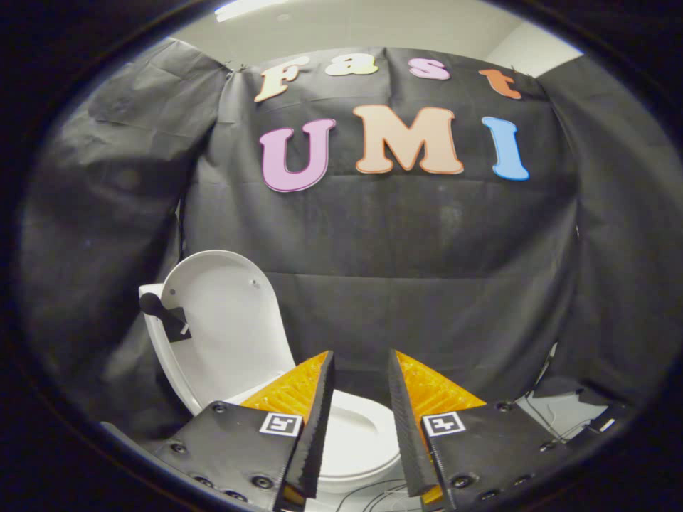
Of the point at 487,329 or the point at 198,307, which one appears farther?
the point at 487,329

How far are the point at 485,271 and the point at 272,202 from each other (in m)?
0.756

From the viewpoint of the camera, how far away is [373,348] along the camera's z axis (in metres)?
0.712

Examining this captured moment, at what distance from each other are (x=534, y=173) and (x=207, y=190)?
121.9 centimetres

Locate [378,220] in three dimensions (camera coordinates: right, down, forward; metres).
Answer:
(0.111, -0.123, 0.692)

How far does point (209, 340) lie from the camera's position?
439 millimetres

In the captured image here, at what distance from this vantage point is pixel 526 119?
1.715 ft

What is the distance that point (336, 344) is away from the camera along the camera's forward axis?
0.735 m

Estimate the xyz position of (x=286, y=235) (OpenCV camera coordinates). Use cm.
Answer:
(-18.6, -8.1, 76.5)

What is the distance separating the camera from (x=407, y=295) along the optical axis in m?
0.687

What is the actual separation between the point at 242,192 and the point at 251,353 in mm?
628

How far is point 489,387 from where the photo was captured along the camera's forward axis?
61.6 centimetres

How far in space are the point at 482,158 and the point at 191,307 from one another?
36.73 inches

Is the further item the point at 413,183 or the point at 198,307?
the point at 413,183

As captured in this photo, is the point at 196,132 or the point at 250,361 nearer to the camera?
the point at 250,361

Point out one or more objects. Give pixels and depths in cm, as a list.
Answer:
- black cloth wall (434, 271): 66.8 cm

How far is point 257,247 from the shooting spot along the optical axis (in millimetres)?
786

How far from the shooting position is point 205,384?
1.273 feet
